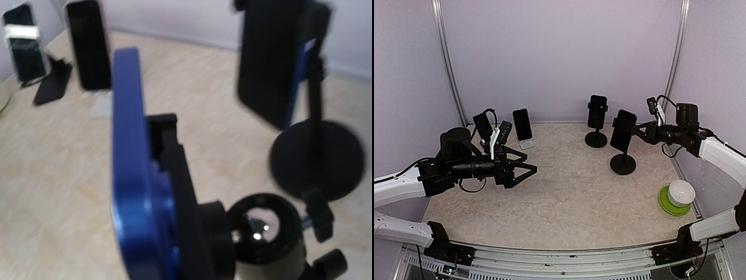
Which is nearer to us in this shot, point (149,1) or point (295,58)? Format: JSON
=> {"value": "point (295,58)"}
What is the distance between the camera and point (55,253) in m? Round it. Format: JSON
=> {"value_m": 0.42}
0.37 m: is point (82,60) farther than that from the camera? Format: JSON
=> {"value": true}
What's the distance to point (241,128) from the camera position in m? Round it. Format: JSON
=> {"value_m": 0.47}
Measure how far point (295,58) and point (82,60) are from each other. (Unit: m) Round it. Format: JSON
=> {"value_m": 0.39}
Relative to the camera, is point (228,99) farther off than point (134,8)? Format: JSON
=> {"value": false}
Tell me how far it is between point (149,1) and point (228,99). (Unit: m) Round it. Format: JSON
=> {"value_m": 0.30}
